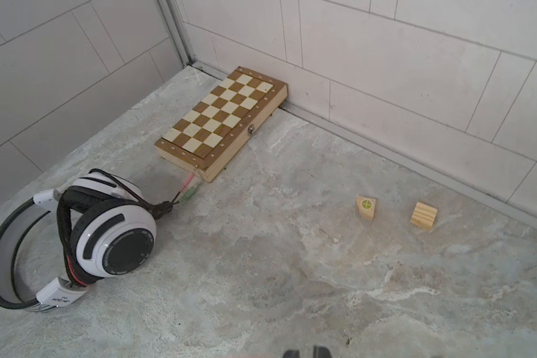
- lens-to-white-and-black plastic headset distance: 15.2 in.
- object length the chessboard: 9.5 in.
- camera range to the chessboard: 21.5 in.
